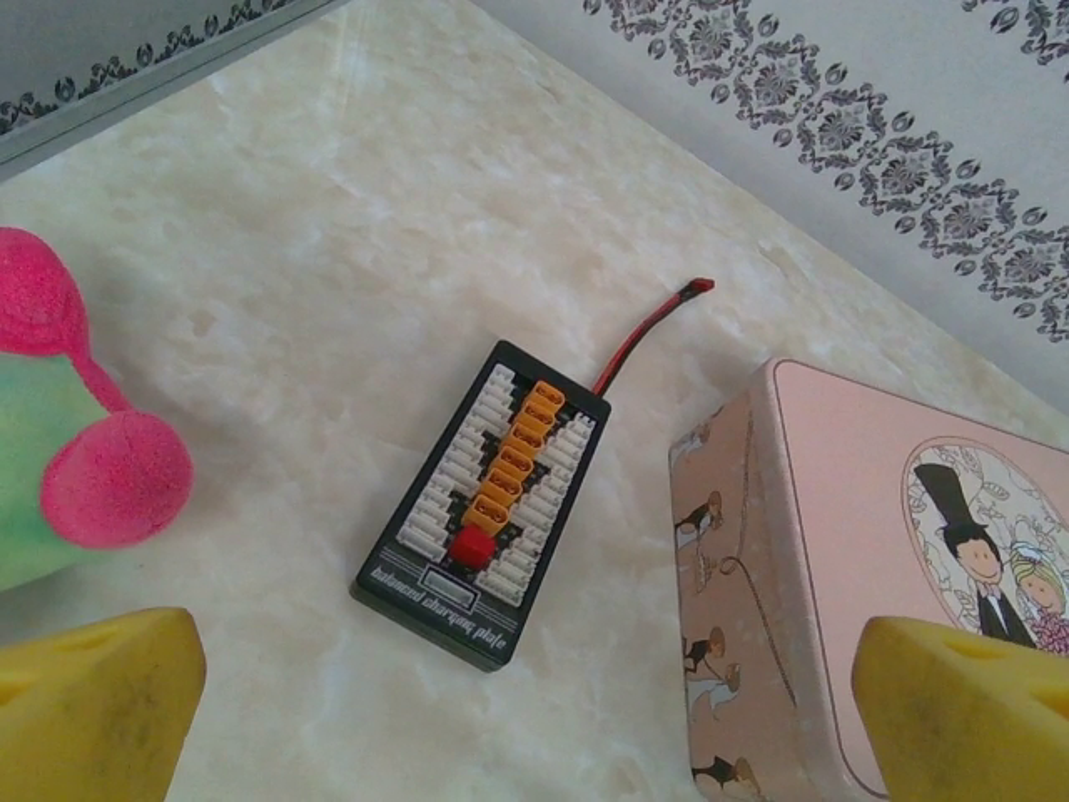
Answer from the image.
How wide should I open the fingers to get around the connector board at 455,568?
6.6 cm
